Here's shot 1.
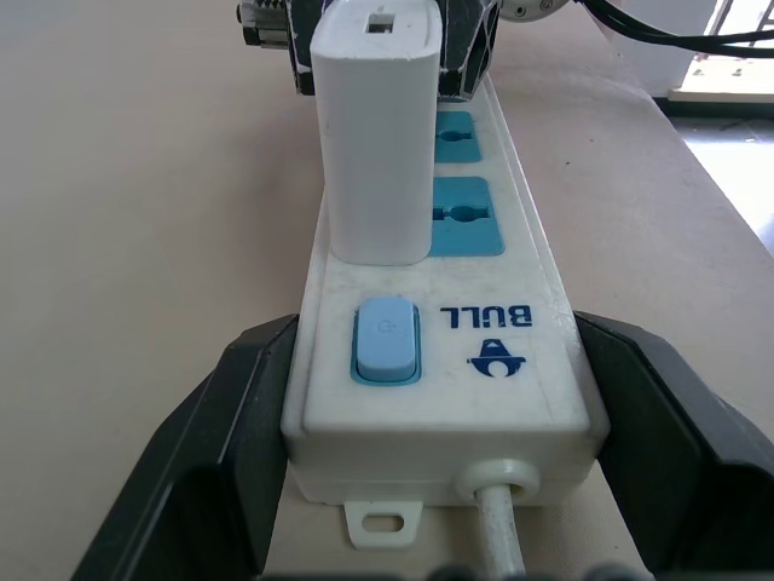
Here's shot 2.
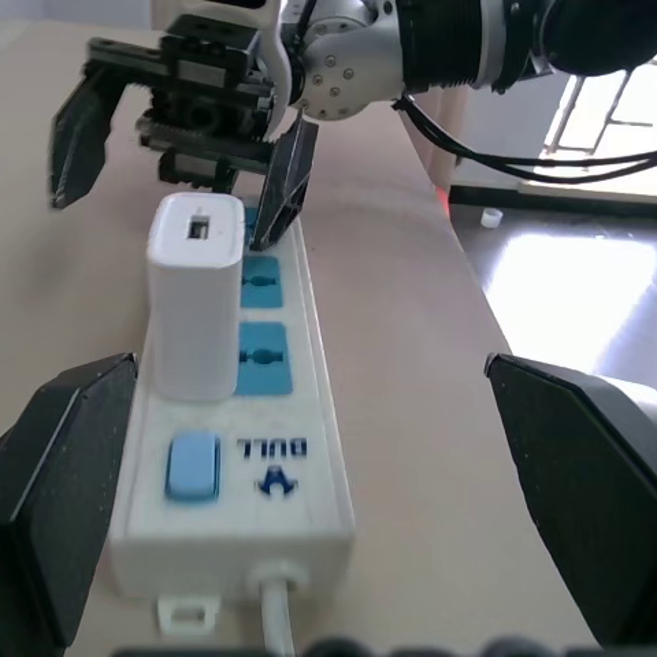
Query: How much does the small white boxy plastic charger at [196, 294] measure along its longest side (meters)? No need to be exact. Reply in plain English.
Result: In the real world, the longest dimension of the small white boxy plastic charger at [196, 294] is about 0.06 metres.
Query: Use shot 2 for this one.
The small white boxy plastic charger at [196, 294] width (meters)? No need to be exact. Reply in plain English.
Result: From the image, the width of the small white boxy plastic charger at [196, 294] is estimated at 0.02 metres.
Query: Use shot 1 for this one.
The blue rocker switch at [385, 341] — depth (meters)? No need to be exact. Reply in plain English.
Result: The blue rocker switch at [385, 341] is at a depth of 0.09 metres.
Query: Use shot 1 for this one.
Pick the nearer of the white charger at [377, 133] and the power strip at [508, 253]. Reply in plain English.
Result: When the white charger at [377, 133] and the power strip at [508, 253] are compared by distance to the camera, the closer is the white charger.
